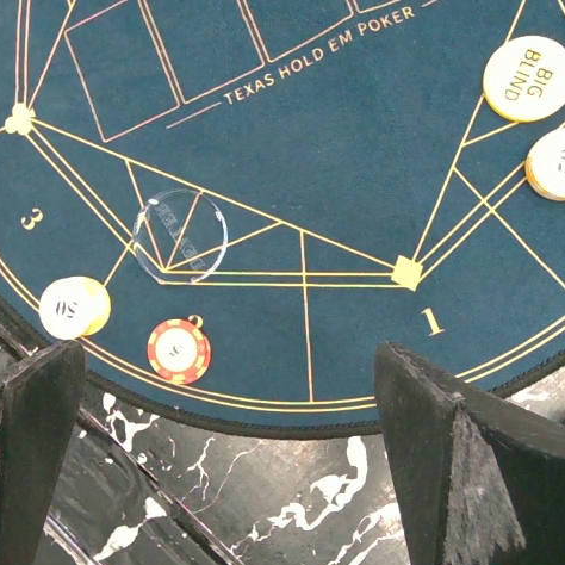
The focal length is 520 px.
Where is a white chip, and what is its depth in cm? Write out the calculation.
Location: (531, 74)
Edge pixels: (529, 36), (529, 122)
Size in pixels = 122 - 36 = 86 px
True size ≈ 5.2 cm
Distance from the camera = focal length × true size / size in pixels = 520 × 5.2 / 86 = 31.4 cm
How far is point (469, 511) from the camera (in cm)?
8.6
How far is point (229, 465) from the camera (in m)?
0.340
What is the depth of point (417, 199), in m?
0.316
